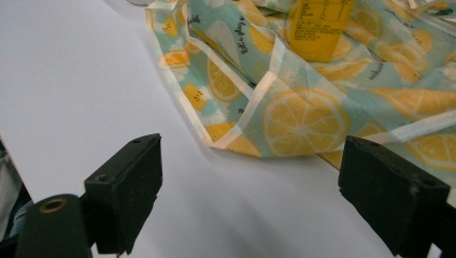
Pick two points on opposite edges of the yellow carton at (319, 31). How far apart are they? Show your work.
Actual size ~ 4.4 cm
Edges: (288, 31), (342, 31)
Size in pixels = 342 - 288 = 54 px
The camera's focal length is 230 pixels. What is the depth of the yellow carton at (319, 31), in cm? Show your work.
Distance from the camera = focal length * actual size / size in pixels = 230 * 4.4 / 54 = 18.7 cm
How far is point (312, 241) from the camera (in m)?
0.134
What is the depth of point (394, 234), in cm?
6.9
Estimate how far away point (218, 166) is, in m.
0.161
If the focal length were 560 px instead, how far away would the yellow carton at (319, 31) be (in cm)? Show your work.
Distance from the camera = focal length * actual size / size in pixels = 560 * 4.4 / 54 = 45.6 cm
